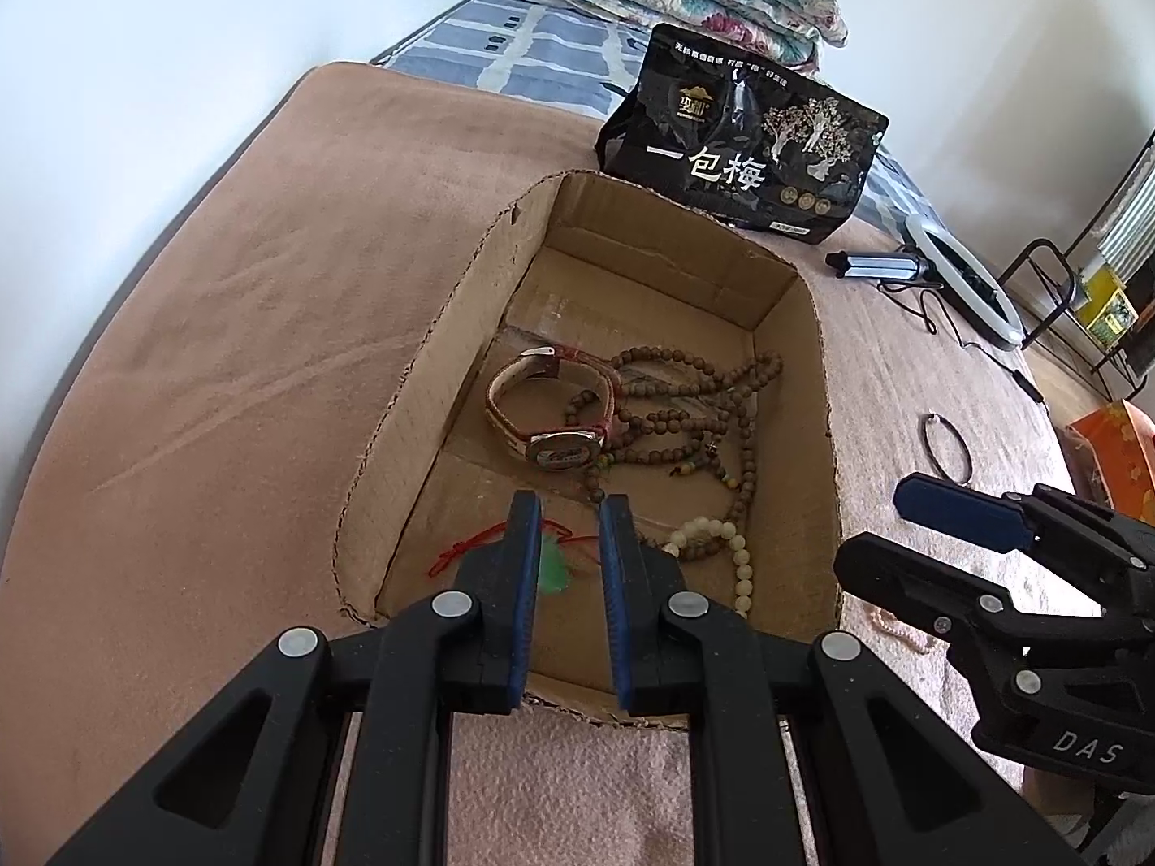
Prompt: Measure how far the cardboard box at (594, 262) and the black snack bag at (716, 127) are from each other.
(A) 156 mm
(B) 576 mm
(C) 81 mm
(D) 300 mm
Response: (A)

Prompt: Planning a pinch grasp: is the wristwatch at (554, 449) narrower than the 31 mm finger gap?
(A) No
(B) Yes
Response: (A)

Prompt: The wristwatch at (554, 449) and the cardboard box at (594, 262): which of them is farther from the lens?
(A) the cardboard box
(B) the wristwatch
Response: (A)

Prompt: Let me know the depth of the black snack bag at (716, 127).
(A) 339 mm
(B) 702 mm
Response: (A)

